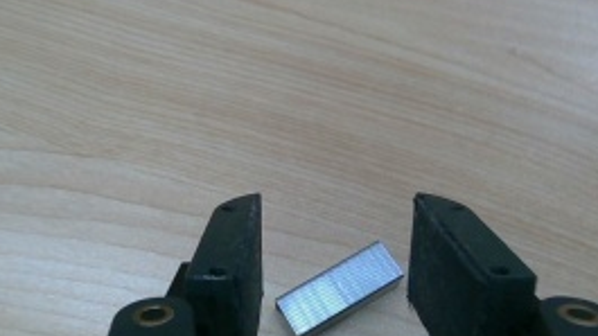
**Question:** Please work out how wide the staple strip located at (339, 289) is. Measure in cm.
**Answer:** 1.2 cm

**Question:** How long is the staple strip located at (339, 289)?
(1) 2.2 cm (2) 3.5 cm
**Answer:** 2

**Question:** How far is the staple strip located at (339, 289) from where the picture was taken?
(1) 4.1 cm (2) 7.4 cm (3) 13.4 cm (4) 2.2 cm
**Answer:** 3

